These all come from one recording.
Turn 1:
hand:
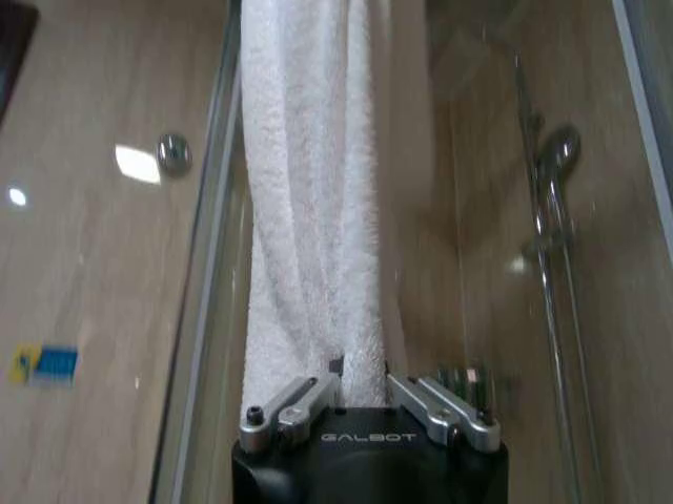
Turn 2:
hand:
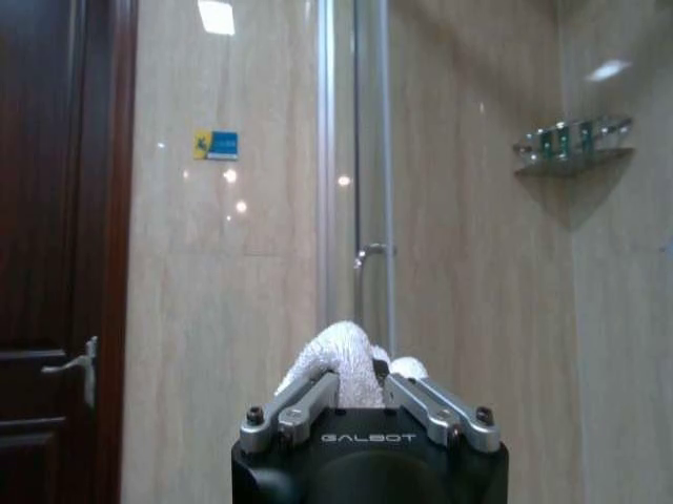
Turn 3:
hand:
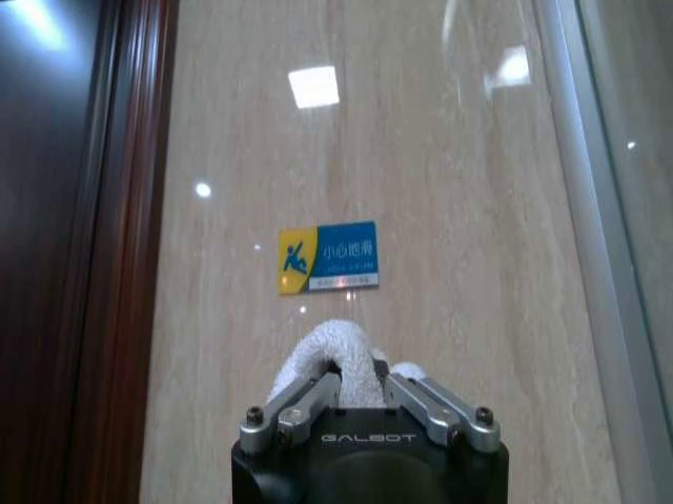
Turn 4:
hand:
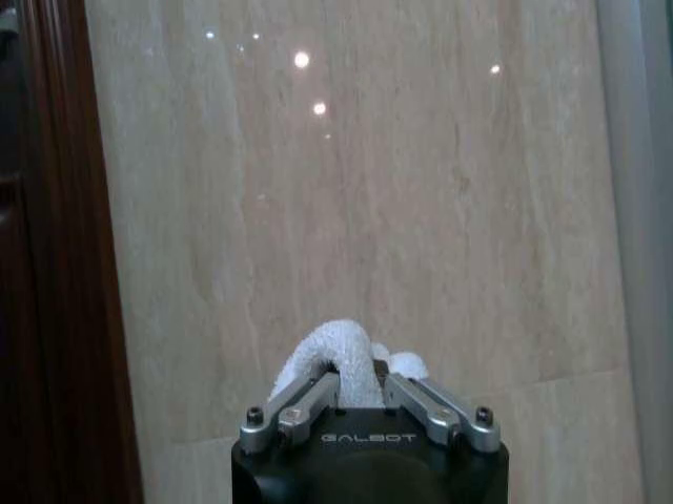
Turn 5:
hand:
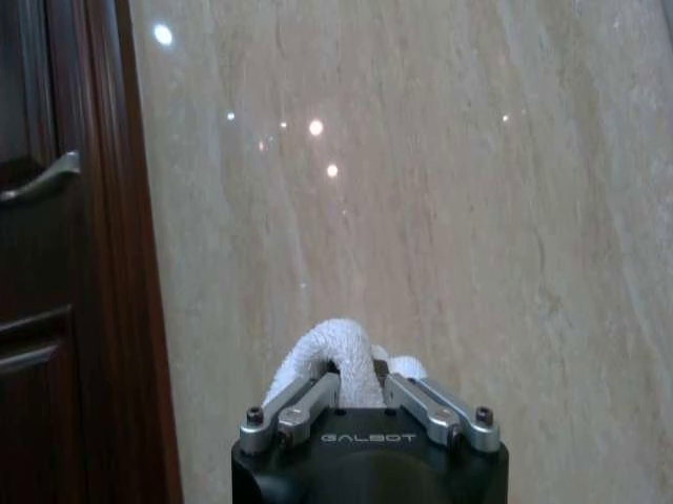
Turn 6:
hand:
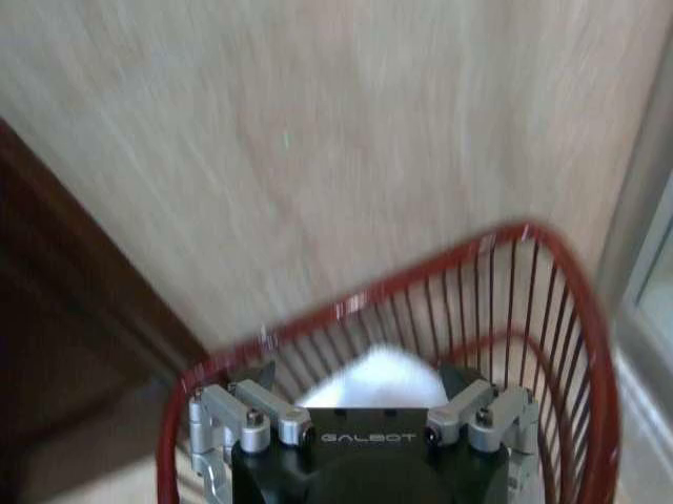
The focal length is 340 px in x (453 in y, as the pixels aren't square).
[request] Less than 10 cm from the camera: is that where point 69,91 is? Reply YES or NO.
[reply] NO
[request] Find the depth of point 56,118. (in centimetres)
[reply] 24.3 cm
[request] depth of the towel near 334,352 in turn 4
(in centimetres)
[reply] 16.6 cm
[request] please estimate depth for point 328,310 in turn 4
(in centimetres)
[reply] 33.8 cm
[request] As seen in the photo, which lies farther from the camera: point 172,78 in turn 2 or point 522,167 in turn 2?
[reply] point 522,167 in turn 2
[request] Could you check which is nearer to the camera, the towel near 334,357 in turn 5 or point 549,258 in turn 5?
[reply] the towel near 334,357 in turn 5
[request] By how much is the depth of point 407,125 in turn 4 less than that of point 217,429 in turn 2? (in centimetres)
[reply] 59.2 cm
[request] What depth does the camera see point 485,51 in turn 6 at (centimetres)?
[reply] 25.6 cm
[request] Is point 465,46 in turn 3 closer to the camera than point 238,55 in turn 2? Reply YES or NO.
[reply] YES
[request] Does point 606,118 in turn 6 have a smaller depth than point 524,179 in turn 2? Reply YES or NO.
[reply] YES
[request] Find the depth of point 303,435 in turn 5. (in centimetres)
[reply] 12.9 cm
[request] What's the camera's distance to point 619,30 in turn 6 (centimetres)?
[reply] 26.0 cm
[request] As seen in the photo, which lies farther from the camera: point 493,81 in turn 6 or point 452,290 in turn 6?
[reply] point 452,290 in turn 6
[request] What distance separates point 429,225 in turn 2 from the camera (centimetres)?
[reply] 107.8 cm
